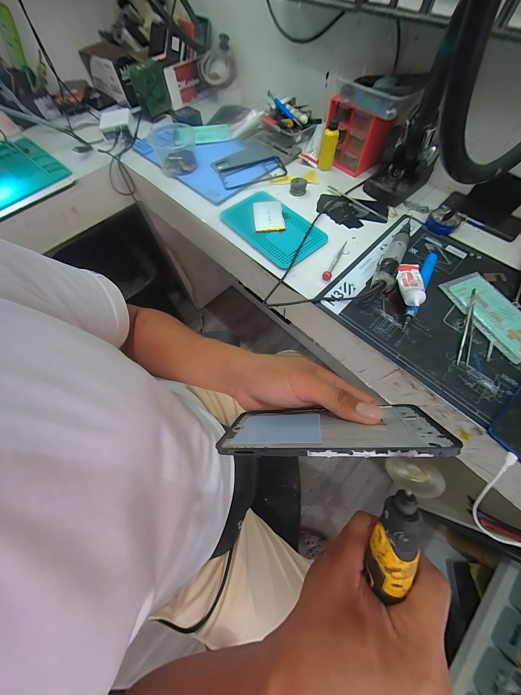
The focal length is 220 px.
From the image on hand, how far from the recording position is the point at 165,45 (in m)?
0.557

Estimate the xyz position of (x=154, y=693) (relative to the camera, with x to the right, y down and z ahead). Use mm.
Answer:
(-98, 320, 205)

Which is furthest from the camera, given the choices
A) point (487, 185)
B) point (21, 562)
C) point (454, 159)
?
point (487, 185)

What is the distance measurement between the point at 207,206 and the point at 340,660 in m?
0.674

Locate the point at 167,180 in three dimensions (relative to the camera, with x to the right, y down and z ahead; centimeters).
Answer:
(-23.3, -41.8, 55.3)

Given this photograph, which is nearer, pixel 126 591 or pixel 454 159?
pixel 126 591

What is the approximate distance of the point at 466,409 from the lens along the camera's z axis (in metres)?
0.328

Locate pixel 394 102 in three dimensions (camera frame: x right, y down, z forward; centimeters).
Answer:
(26.5, -48.3, 43.6)

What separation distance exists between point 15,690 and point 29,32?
1.057m

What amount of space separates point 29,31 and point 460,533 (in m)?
1.782

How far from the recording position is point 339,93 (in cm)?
47.5

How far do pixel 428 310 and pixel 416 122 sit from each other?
1.207 ft

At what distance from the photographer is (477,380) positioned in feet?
1.129

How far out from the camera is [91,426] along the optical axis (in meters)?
0.159

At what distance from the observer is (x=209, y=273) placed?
1.204 meters

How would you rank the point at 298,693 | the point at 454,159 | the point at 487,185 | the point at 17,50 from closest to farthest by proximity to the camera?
the point at 298,693
the point at 454,159
the point at 487,185
the point at 17,50

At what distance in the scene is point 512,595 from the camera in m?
0.563

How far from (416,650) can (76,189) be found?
0.922 metres

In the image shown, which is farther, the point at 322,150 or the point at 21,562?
the point at 322,150

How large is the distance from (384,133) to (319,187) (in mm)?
163

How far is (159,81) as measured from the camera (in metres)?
0.577

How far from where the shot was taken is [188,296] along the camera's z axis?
1.125 m

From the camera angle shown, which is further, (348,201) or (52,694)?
(348,201)
